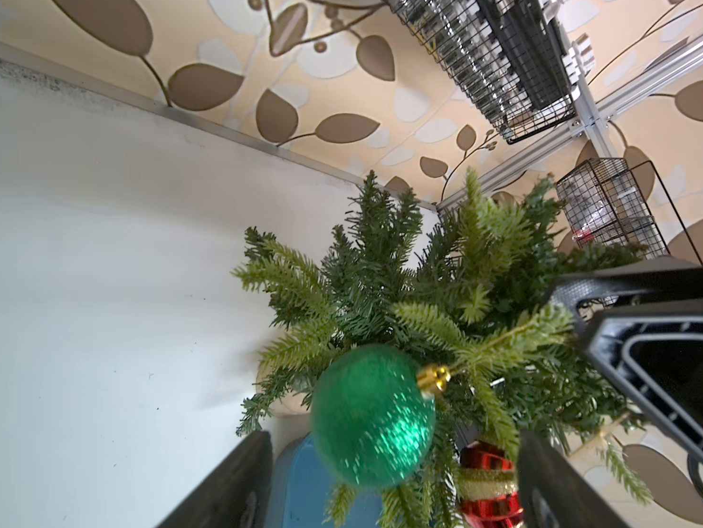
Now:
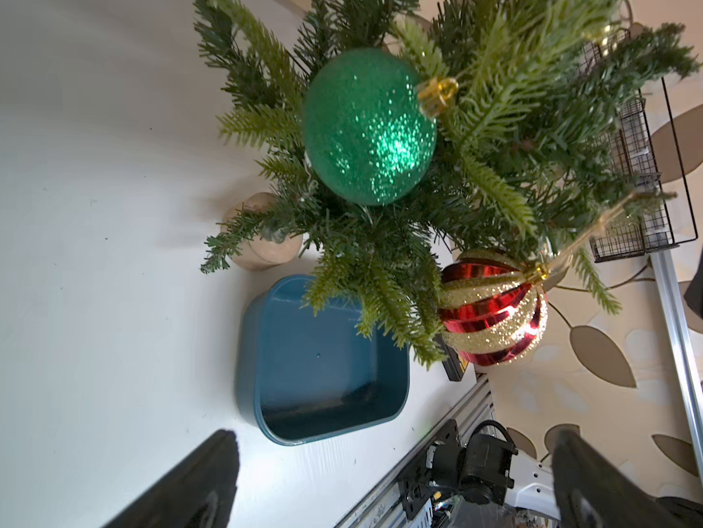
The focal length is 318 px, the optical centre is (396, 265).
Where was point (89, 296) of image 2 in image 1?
[133, 470]
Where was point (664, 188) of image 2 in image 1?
hidden
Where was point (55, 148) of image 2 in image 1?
[125, 332]
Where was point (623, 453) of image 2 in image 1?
out of view
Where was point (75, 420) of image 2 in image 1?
out of view
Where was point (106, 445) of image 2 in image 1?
out of view
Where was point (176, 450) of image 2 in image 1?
out of view
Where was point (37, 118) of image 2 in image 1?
[116, 309]
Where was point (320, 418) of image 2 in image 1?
out of view
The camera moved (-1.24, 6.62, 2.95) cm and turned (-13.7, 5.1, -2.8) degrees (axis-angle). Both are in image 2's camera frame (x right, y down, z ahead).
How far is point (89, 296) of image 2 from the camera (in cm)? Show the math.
Same point in image 1: (133, 470)
Lens distortion: small, but non-square pixels can throw off triangulation
Estimated depth ~ 26.4 cm
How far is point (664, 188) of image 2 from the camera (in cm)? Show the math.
Same point in image 1: hidden, so can't triangulate
Estimated depth ~ 59.4 cm
